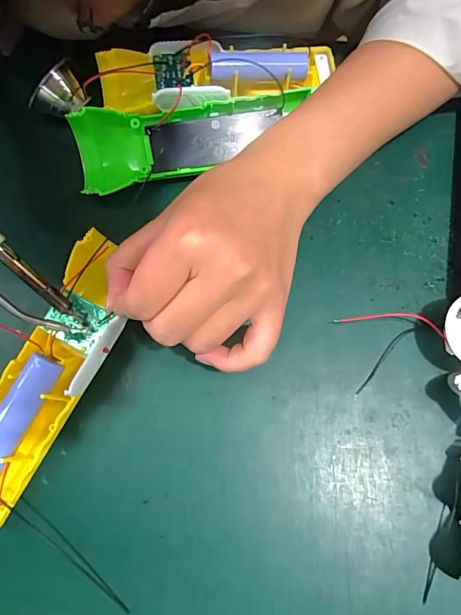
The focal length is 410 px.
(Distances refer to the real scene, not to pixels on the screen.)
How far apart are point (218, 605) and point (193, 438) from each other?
0.272ft

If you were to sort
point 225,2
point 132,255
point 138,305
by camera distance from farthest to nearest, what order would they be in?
1. point 225,2
2. point 132,255
3. point 138,305

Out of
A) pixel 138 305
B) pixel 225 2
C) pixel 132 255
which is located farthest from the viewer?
pixel 225 2

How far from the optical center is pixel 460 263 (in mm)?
252

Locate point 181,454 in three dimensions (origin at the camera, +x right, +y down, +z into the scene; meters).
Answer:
(-0.028, 0.083, 0.236)

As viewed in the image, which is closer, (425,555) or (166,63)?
(425,555)

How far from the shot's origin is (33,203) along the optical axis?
280 millimetres

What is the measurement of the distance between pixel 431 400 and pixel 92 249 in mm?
218

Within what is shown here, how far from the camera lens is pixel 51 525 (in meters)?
0.226

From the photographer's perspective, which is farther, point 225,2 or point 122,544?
point 225,2

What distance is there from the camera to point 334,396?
0.243 metres

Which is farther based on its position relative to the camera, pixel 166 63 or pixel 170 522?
pixel 166 63

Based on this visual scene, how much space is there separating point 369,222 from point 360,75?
0.087 m

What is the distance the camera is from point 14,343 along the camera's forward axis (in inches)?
9.98

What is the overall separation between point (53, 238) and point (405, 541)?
278 mm

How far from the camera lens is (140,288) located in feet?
0.593

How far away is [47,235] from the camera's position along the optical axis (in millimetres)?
277

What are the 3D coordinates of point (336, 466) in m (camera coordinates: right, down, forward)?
(0.060, 0.089, 0.233)

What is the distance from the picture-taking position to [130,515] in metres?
0.226

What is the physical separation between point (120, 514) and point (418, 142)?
0.304 metres

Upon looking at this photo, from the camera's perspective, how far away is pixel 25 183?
28.5cm

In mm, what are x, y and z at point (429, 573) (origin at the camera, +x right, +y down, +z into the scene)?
(104, 139, 217)

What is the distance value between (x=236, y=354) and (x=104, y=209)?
0.481ft
